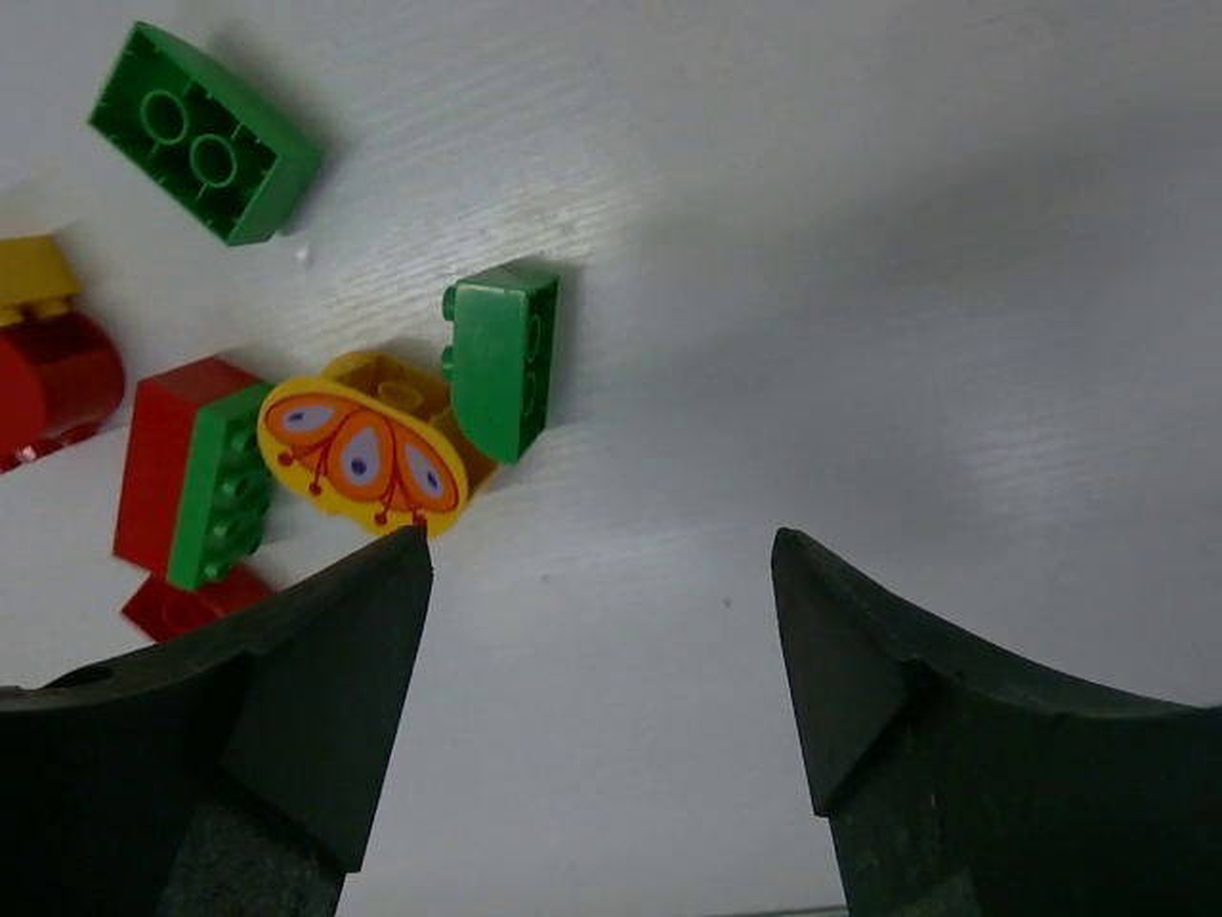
measured depth of the green lego brick at (x=222, y=151) (m)	0.199
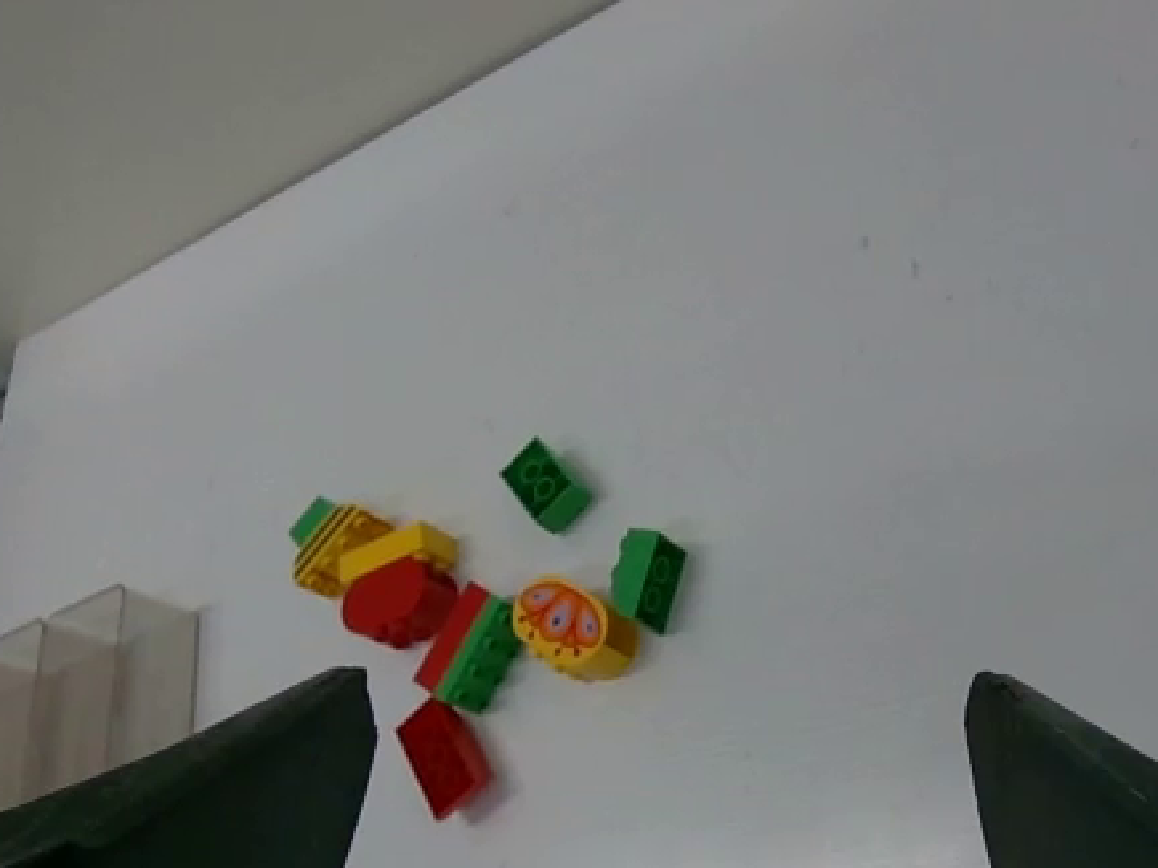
measured depth of the green lego brick at (x=649, y=561) (m)	0.525
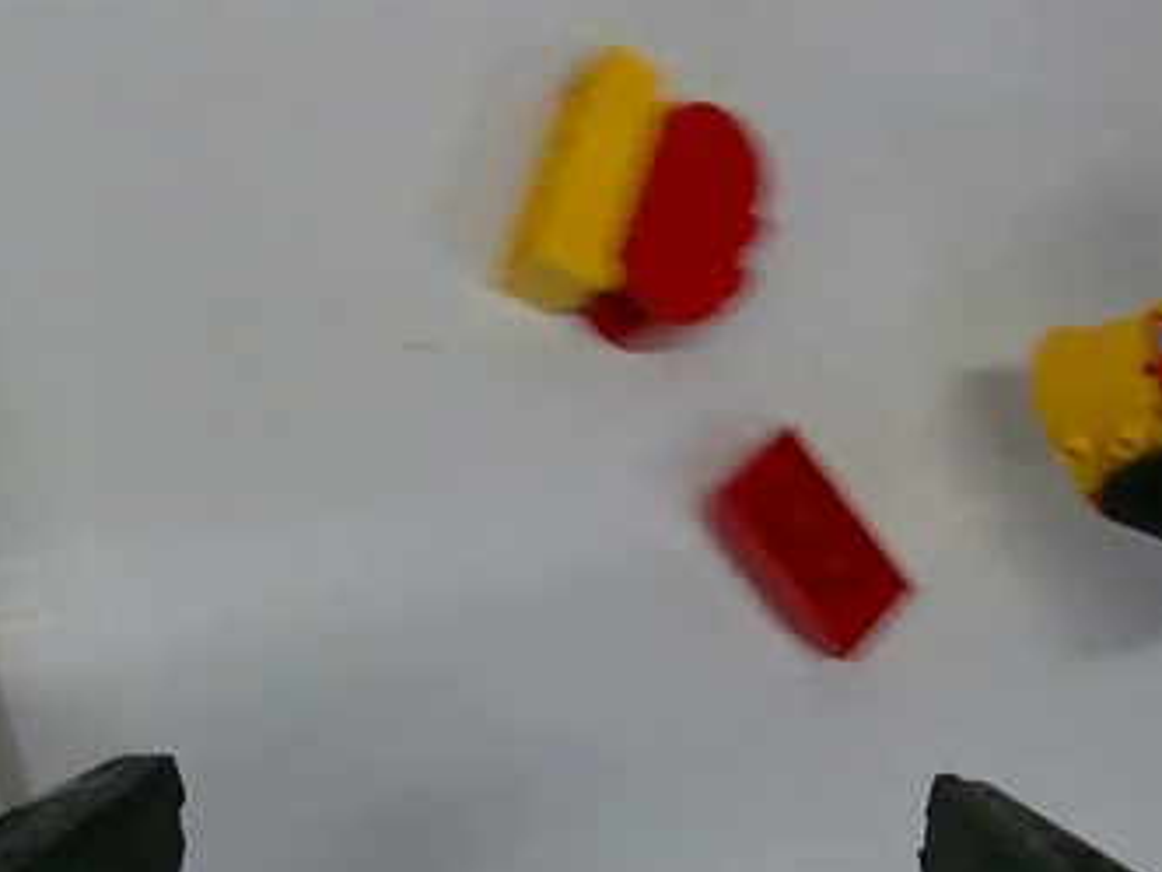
measured depth of the yellow lego at (x=565, y=257) (m)	0.349
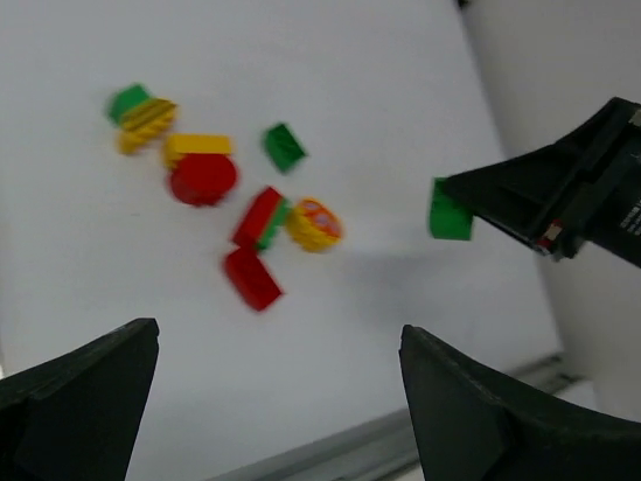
measured depth of the yellow brick at (x=179, y=144) (m)	0.415
